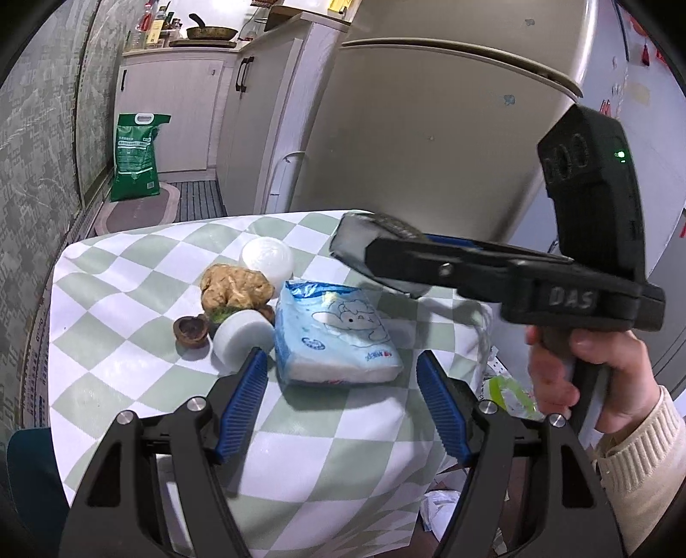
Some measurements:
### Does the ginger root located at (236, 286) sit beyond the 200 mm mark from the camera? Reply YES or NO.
NO.

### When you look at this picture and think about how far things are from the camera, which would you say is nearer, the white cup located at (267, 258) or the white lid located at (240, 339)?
The white lid.

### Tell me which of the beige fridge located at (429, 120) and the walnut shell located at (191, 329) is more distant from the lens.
The beige fridge.

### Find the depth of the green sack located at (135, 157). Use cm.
81.1 cm.

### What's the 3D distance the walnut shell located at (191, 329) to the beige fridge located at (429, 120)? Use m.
0.278 m.

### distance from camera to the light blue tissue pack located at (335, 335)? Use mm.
120 mm.

